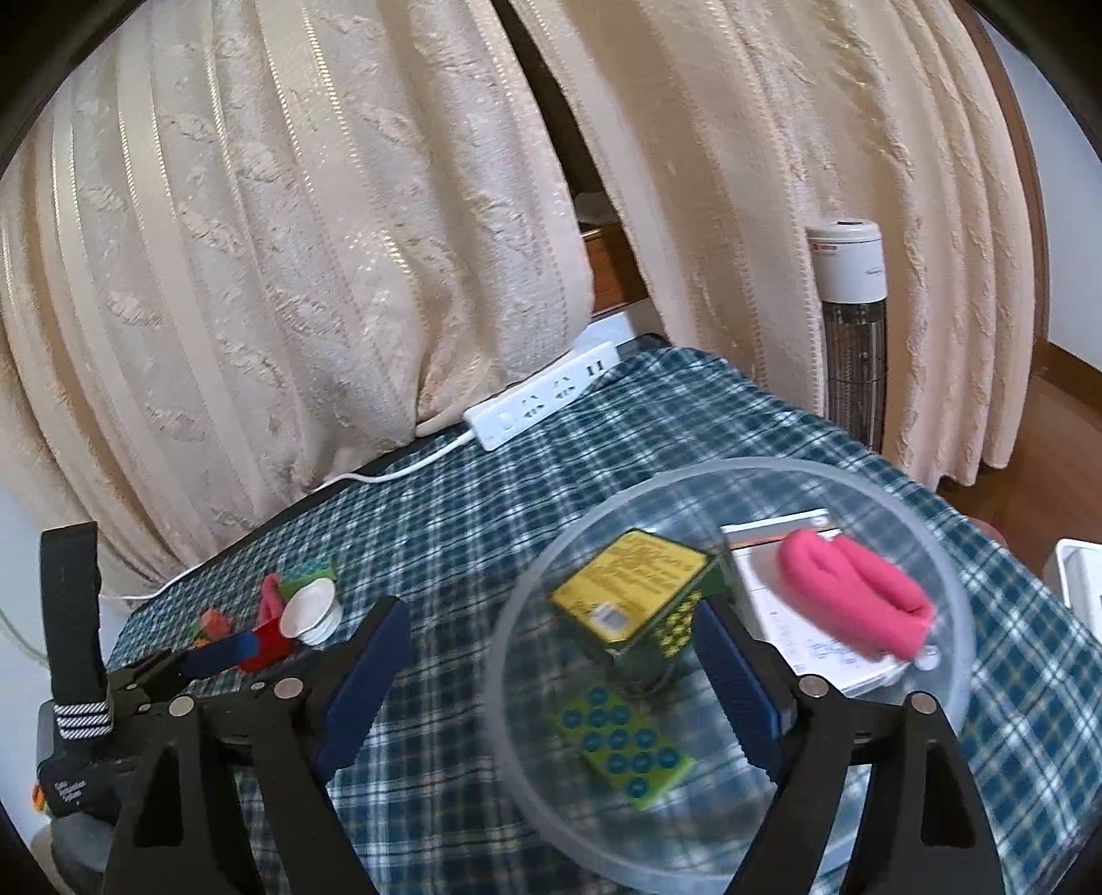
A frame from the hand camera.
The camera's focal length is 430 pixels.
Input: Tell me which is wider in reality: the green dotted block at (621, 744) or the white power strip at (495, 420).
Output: the white power strip
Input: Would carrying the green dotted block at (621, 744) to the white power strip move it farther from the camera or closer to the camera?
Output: farther
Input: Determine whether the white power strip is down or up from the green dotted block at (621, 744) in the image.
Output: up
